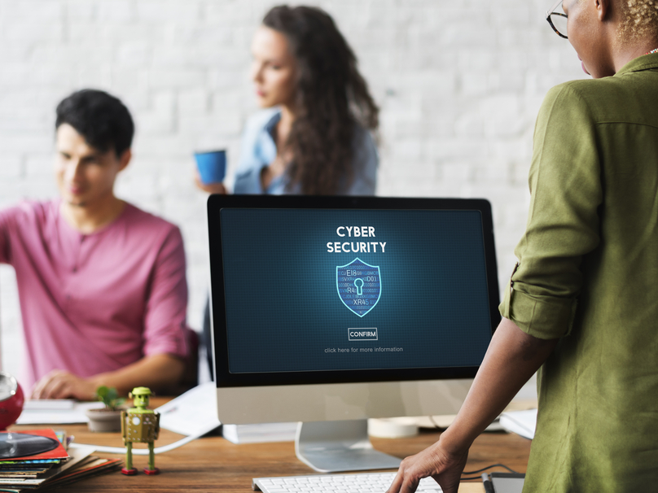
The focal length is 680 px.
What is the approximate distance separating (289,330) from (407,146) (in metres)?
1.81

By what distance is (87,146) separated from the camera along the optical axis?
2451 millimetres

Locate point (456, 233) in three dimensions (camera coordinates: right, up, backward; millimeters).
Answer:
(236, 25, -1263)

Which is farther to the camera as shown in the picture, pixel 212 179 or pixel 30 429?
pixel 212 179

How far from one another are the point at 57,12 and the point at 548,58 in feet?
6.53

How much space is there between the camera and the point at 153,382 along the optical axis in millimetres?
2175

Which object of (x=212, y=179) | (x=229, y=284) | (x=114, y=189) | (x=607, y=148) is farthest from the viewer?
(x=114, y=189)

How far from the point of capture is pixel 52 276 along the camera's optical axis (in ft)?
8.09

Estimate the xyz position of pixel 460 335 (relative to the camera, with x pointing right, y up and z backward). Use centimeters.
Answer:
(23, -16, -121)

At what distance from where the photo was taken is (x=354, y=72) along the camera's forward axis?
2.75 meters

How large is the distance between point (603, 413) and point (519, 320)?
0.13 meters

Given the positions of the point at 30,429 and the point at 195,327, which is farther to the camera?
the point at 195,327

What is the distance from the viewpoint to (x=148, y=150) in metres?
2.66

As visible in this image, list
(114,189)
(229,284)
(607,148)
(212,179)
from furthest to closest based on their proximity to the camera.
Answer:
1. (114,189)
2. (212,179)
3. (229,284)
4. (607,148)

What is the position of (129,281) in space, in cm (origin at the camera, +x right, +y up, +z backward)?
(-71, -13, -240)

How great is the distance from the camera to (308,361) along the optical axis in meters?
1.13

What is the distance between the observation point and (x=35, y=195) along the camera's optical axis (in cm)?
260

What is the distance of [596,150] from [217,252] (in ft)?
2.08

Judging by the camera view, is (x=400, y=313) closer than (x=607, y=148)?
No

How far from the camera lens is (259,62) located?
2.71 metres

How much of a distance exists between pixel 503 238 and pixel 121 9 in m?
1.79

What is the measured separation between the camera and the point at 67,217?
2.48 meters

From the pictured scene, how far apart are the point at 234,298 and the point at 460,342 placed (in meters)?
0.41
